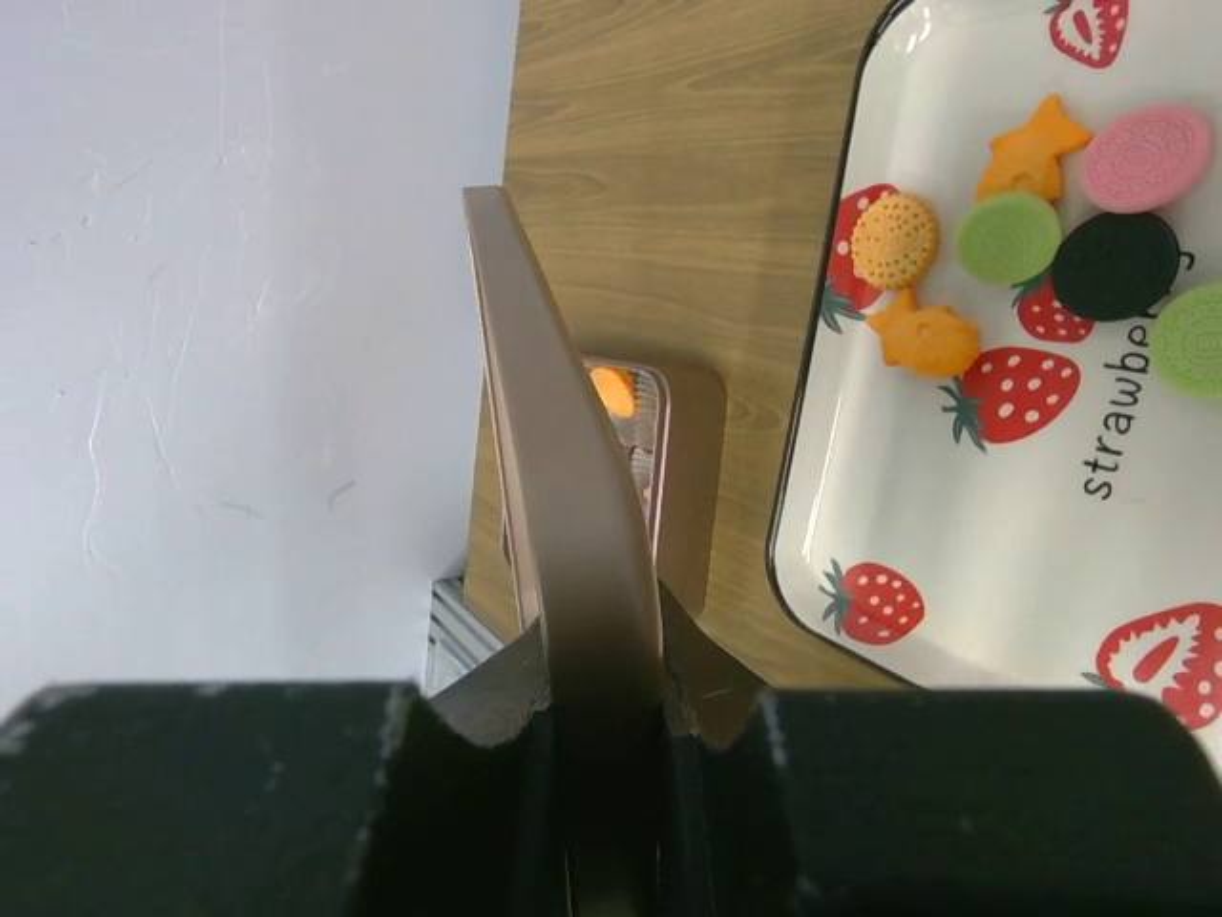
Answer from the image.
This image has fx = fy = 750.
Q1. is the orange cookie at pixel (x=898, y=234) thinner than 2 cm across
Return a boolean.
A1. false

